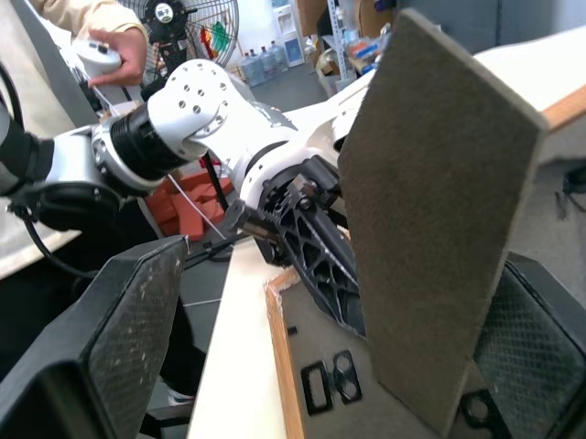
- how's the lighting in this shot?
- The scene is well lit, with the pale table surfaces looking quite bright.
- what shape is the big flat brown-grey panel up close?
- A flat, elongated hexagon
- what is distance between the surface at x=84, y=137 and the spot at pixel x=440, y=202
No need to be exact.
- 0.30 metres
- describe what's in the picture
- A wrist camera view shows dark gripper fingers around a flat grey-brown panel, with another white and black robot arm over a table and a person's hand holding a white device in the background.
